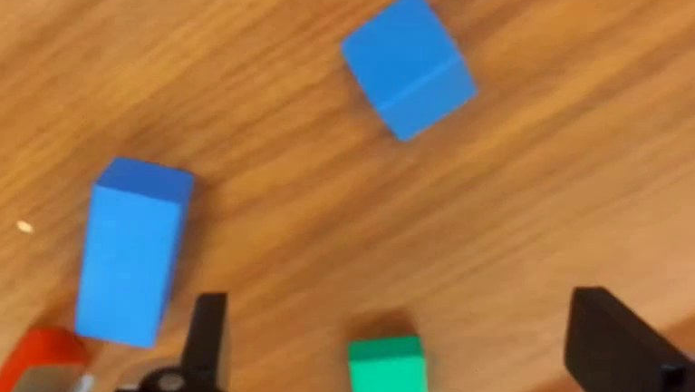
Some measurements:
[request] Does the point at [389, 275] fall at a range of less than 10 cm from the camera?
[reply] no
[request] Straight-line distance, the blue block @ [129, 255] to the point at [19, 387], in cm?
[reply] I get 11.3 cm.
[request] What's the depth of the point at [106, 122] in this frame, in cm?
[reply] Maybe 23.0 cm.
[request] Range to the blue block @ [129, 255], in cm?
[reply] Looks like 21.4 cm.
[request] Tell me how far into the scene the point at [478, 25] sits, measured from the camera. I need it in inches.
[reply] About 8.8 in.
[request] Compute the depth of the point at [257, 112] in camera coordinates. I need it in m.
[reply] I'd say 0.231 m.
